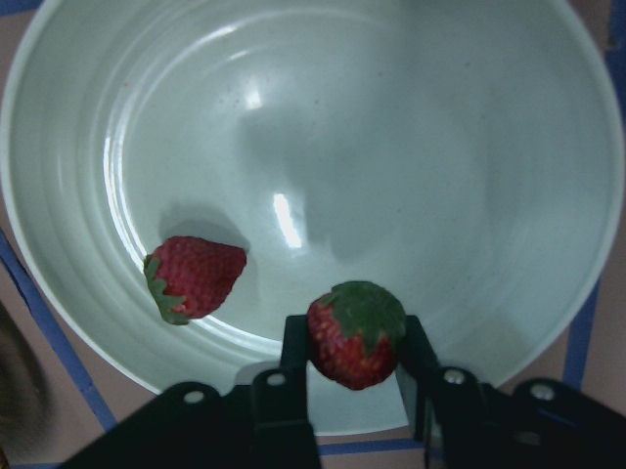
**Nudging the small red strawberry at [192, 273] so it sits nearer the image's vertical centre line means moving it which way, right or left?**
right

**Were the small red strawberry at [192, 273] exchanged with an item placed at the very middle of the picture, in which direction, left or right, would the small red strawberry at [192, 273] be carried?**
right

